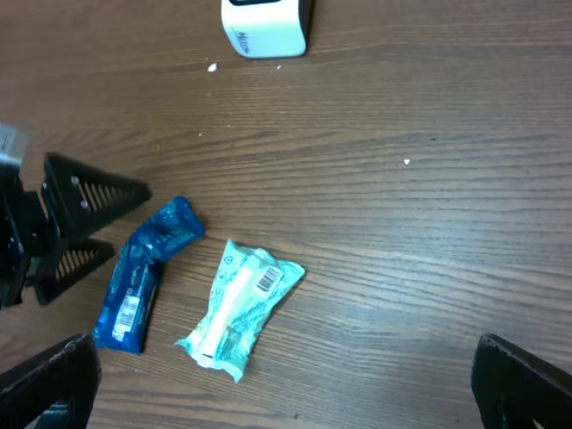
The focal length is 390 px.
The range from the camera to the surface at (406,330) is 343 mm.
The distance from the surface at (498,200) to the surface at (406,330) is 141 mm.
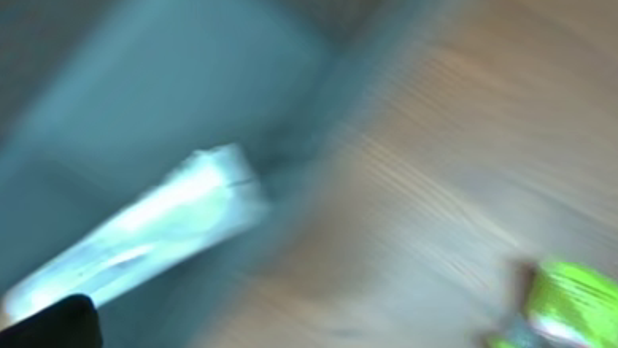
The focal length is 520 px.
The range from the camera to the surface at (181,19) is 494 mm.
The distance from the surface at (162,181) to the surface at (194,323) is 131 mm.
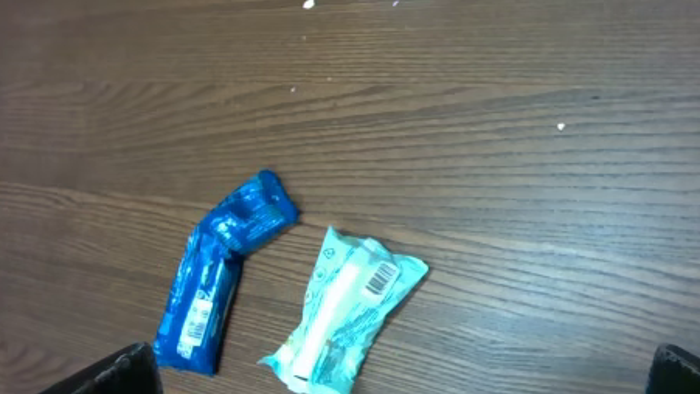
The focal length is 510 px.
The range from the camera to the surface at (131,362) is 91 mm.
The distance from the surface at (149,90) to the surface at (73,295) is 221 mm.
